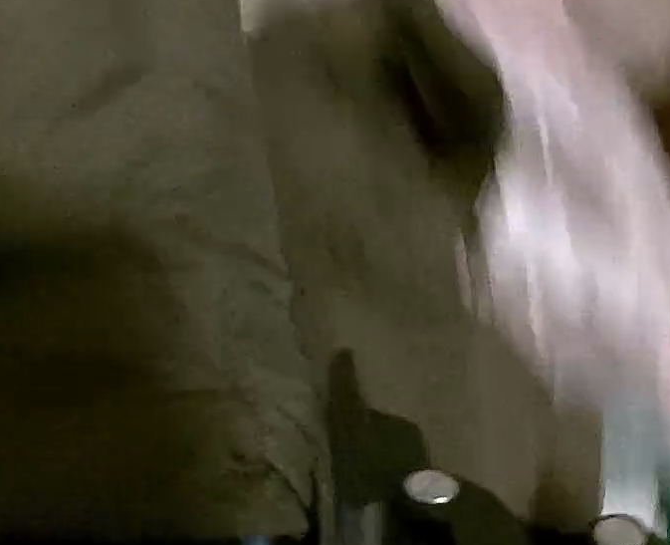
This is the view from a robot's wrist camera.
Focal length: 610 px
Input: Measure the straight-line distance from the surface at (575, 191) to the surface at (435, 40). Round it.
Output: 0.54 metres.
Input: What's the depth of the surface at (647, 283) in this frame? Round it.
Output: 1.08 metres.
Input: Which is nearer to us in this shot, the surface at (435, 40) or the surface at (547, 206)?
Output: The surface at (435, 40).
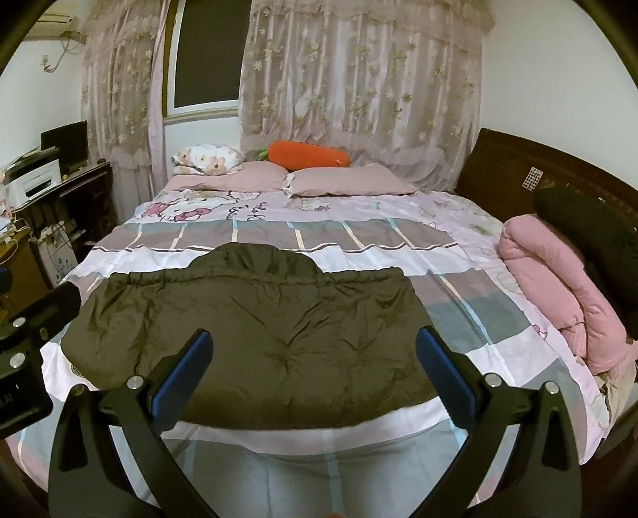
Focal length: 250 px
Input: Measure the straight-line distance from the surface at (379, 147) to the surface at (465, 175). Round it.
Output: 0.82 metres.
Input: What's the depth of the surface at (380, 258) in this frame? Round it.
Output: 0.78 metres.
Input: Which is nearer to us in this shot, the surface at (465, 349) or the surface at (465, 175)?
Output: The surface at (465, 349).
